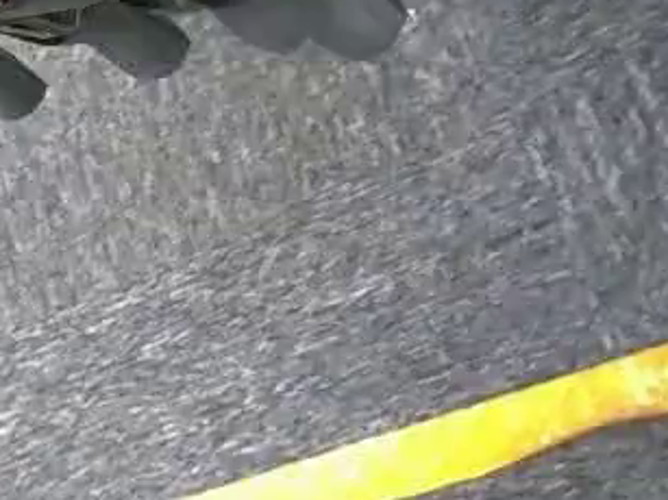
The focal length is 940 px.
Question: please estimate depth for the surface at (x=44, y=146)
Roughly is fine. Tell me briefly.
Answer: Maybe 71cm.

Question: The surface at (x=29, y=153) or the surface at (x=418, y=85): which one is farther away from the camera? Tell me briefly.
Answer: I think the surface at (x=29, y=153).

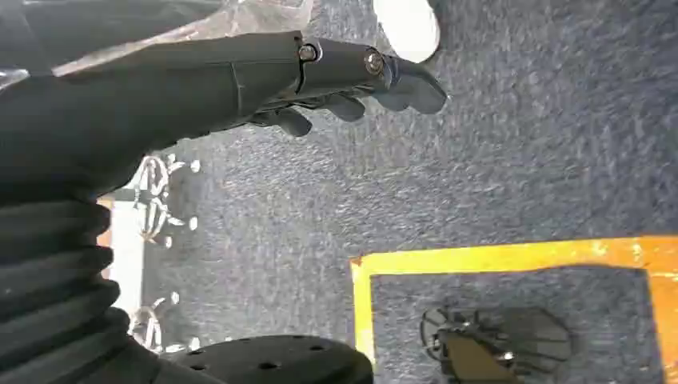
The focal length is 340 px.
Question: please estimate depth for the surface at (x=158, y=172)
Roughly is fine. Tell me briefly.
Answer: Maybe 126cm.

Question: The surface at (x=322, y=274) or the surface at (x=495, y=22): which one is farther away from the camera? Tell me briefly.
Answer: I think the surface at (x=322, y=274).

